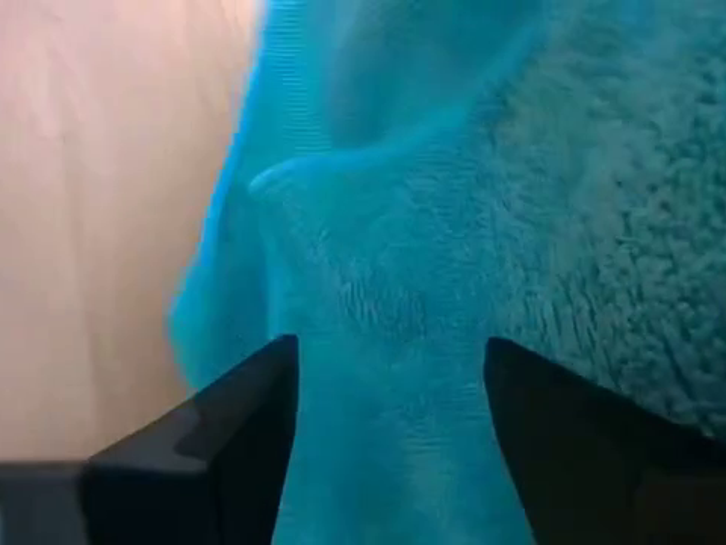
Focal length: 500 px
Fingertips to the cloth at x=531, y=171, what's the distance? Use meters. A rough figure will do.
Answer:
Close to 0.05 meters.
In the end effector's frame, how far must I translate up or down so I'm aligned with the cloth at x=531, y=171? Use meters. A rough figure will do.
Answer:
It's 0.04 meters up in the gripper's frame.
